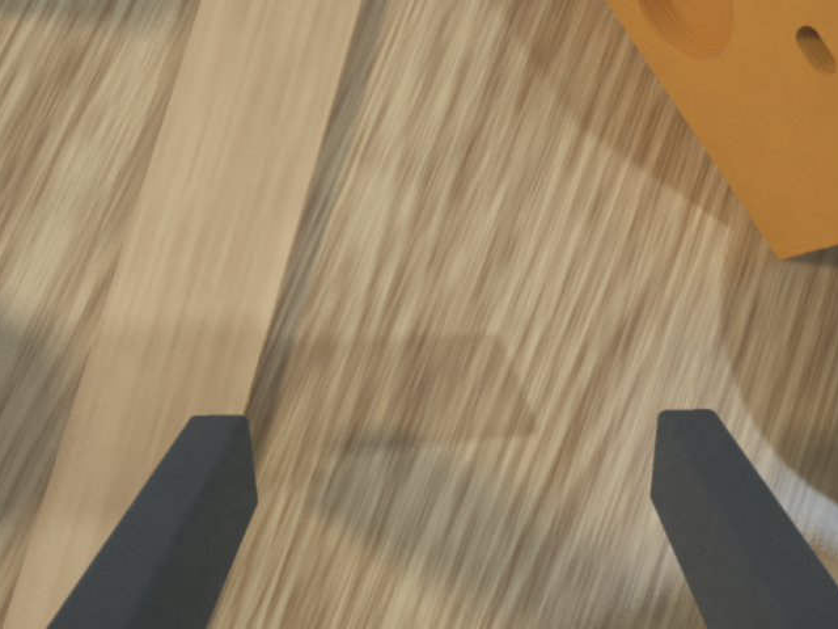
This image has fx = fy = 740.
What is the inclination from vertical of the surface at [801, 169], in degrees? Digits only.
0

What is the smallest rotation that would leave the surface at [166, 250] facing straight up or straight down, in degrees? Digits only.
0

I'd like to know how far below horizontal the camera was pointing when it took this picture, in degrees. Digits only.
82

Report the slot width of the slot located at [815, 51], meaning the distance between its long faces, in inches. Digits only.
0.2

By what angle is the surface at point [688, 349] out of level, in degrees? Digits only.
0

